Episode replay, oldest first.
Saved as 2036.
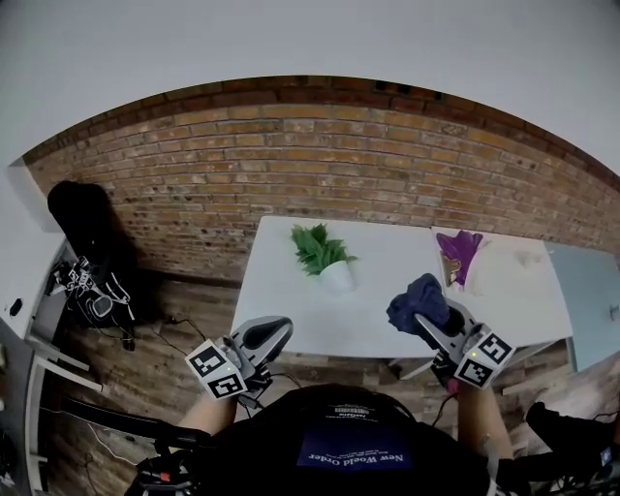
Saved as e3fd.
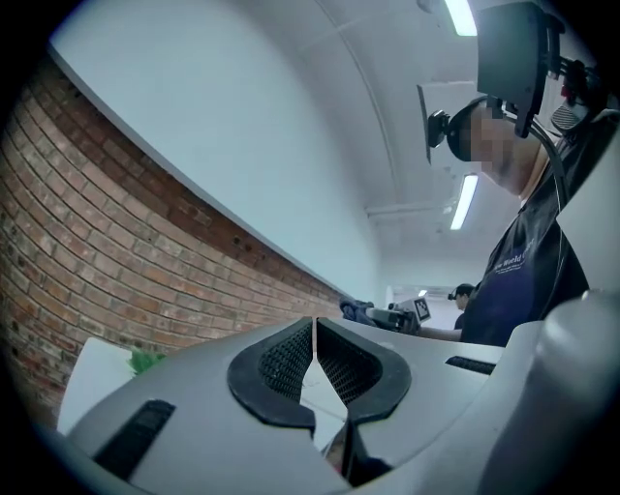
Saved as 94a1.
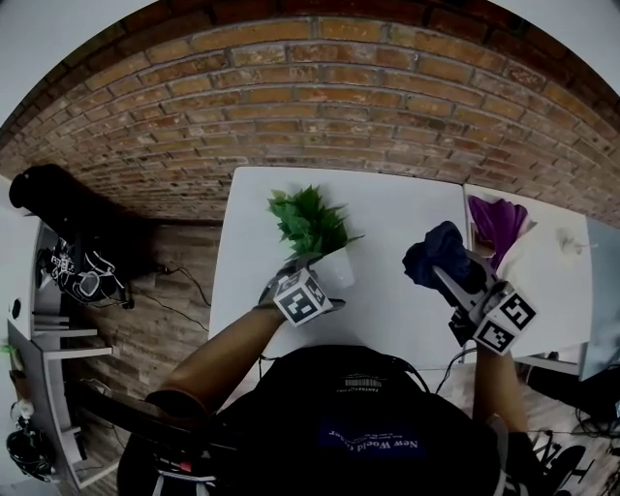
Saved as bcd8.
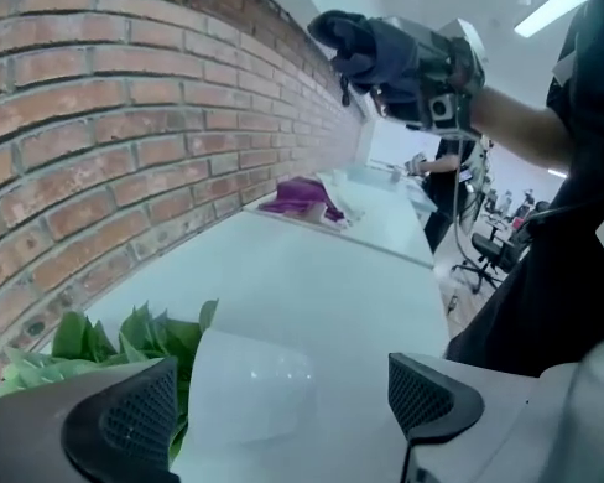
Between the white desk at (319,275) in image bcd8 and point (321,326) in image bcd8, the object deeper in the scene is the white desk at (319,275) in image bcd8.
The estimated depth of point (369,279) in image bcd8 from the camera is 38.9 cm.
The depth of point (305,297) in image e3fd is 121.0 cm.
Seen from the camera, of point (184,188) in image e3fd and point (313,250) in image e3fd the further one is point (313,250) in image e3fd.
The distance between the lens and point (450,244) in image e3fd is 281.9 cm.
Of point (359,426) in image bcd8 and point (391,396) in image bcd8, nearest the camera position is point (391,396) in image bcd8.
